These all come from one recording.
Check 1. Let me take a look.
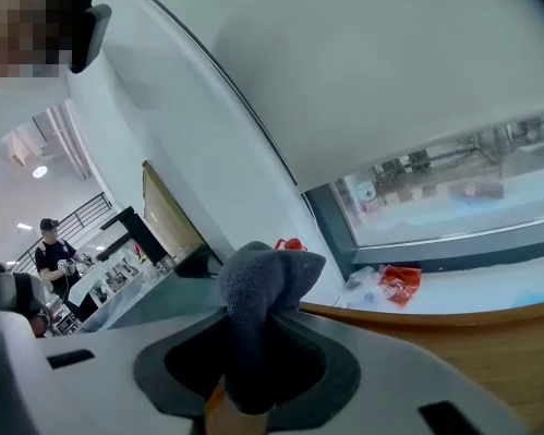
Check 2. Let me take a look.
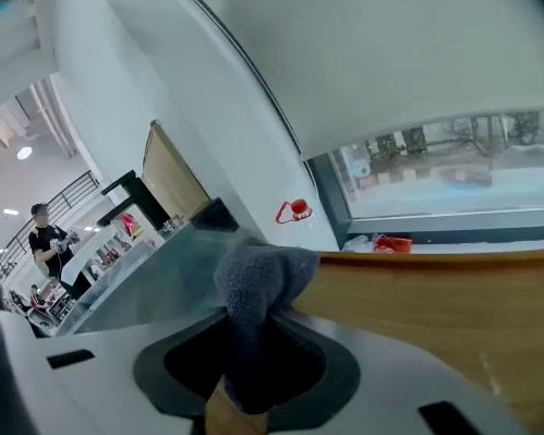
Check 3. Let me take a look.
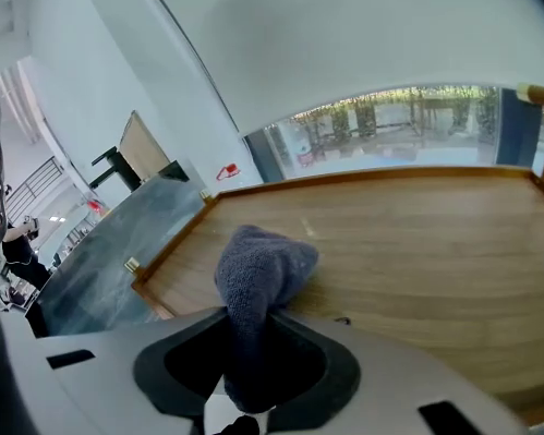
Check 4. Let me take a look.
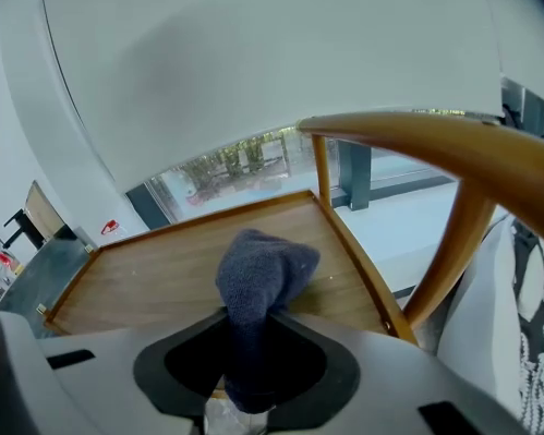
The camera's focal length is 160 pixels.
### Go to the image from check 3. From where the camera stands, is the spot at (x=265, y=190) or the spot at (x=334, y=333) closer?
The spot at (x=334, y=333) is the nearer one.

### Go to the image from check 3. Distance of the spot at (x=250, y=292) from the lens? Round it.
Estimated at 0.09 m.

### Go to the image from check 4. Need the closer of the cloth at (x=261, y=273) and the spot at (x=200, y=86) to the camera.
Looks like the cloth at (x=261, y=273).

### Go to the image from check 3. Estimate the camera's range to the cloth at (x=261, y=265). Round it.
0.10 m from the camera.

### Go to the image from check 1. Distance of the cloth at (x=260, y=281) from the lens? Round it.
It's about 0.09 m away.

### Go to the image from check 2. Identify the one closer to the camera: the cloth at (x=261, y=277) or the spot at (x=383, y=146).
The cloth at (x=261, y=277) is in front.

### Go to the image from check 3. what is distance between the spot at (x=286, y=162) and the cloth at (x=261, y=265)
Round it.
About 0.76 m, straight-line.

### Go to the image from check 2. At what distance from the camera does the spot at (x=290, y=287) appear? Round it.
0.11 m, roughly.

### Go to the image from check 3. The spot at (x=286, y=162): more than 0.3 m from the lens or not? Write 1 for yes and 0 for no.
1

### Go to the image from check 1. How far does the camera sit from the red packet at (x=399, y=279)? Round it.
Its depth is about 0.40 m.

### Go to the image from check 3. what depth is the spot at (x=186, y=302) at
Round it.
Its depth is about 0.18 m.

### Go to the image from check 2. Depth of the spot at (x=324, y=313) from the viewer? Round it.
Depth: 0.16 m.

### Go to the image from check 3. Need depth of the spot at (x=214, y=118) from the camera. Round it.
Maybe 0.48 m.

